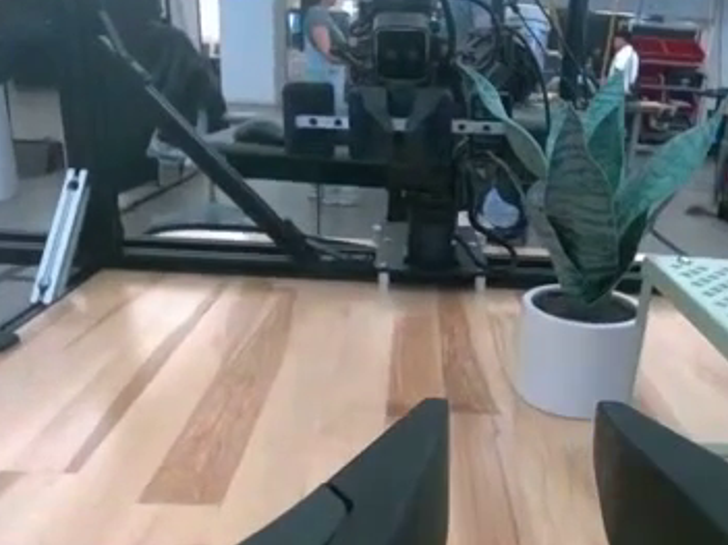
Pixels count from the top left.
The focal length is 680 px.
Query: Current distance from fingertips to the plant near (590,204)? Answer in m. Tell me briefly.
Result: The distance from the fingertips to the plant near (590,204) is 0.349 meters.
